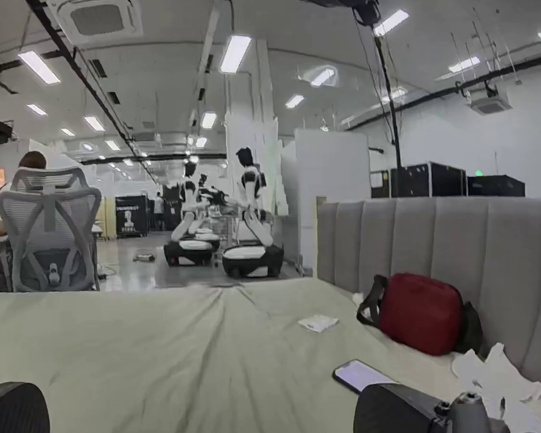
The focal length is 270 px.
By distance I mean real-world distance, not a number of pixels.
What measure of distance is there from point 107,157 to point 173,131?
198.2 centimetres

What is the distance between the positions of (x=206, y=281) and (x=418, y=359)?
271.0 cm

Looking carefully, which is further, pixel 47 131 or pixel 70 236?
pixel 47 131

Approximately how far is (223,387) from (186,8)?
18.975ft

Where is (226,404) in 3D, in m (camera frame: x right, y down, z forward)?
(-0.058, 0.309, 0.379)

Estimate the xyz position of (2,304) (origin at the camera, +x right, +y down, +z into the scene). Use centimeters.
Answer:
(-99.9, 31.2, 64.7)

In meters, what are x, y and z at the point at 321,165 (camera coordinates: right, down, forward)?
(0.631, -0.621, 3.312)

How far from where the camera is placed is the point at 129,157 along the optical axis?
665.9cm

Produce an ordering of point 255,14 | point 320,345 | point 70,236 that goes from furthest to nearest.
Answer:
1. point 255,14
2. point 70,236
3. point 320,345

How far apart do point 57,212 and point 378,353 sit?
1296 millimetres

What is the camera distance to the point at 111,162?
6488 millimetres

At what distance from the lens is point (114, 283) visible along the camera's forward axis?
2713mm

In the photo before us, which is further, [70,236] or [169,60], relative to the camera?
[169,60]

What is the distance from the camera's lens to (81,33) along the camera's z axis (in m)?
2.426

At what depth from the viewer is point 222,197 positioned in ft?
10.029

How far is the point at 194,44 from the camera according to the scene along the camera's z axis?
5363 millimetres

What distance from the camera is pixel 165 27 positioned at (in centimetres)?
460.0

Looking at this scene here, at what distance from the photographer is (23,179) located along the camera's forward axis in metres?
0.844

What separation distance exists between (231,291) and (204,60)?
18.424 ft

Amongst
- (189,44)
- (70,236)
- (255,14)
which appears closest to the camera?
(70,236)

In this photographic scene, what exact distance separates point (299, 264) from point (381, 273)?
2534 mm

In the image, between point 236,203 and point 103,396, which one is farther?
point 236,203

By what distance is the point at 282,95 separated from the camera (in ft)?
22.386
